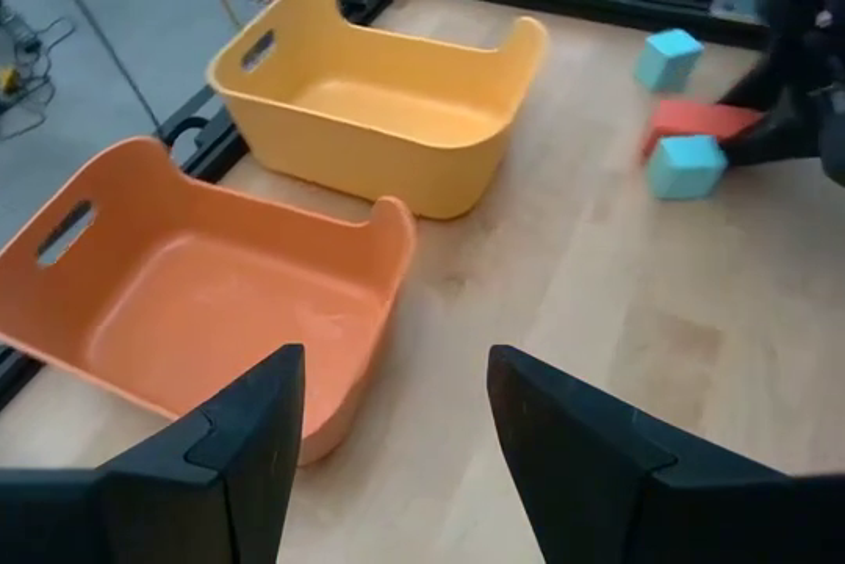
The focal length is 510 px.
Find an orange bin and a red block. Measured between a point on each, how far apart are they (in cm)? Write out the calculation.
Orange bin: pixel (207, 274), depth ≈ 33.9 cm
Red block: pixel (683, 118), depth ≈ 33.8 cm
Offset across the image ≈ 33.7 cm
Depth offset = 33.9 - 33.8 = 0.1 cm
Straight-line distance = sqrt(offset across the image^2 + depth offset^2) = sqrt(33.7^2 + 0.1^2) = 33.7 cm
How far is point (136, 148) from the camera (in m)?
0.308
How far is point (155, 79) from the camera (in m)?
1.990
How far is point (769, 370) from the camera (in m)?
0.267
